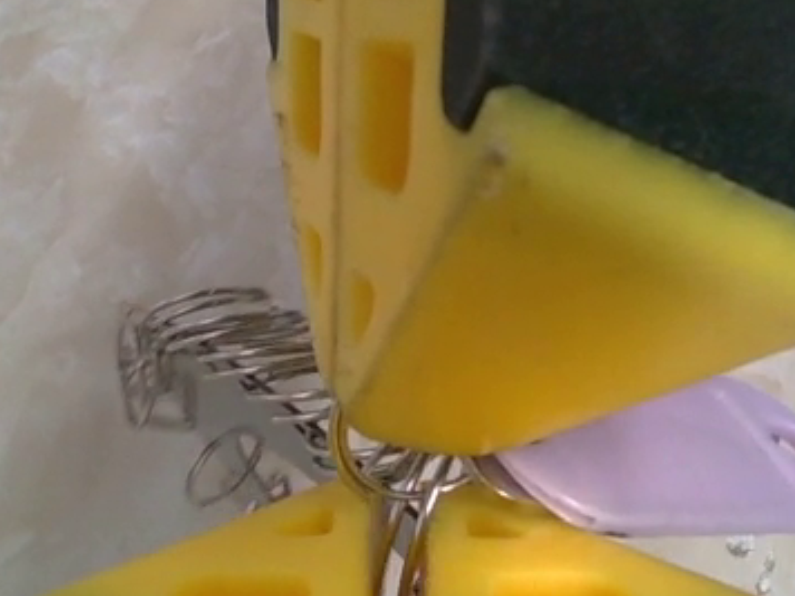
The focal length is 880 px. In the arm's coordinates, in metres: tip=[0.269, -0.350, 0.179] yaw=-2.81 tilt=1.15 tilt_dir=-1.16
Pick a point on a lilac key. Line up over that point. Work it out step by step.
Lilac key: at (677, 465)
Spot straight below the gripper: (401, 524)
Gap right in the picture ~ 0.030 m
Gap up in the picture ~ 0.004 m
Picture right, in the arm's axes = (cos(yaw), sin(yaw)) = (cos(-2.81), sin(-2.81)) = (-0.946, -0.326)
Picture up, in the arm's axes = (-sin(yaw), cos(yaw)) = (0.326, -0.946)
Move = gap right * picture right + gap up * picture up = 0.030 * (-0.946, -0.326) + 0.004 * (0.326, -0.946) = (-0.027, -0.014) m
New position = tip + move = (0.269, -0.350) + (-0.027, -0.014) = (0.242, -0.364) m
Distance to move = sqrt((-0.027)**2 + (-0.014)**2) = 0.030 m
Lined up before the move (within 0.02 m)? 0.030 >= 0.02, so no
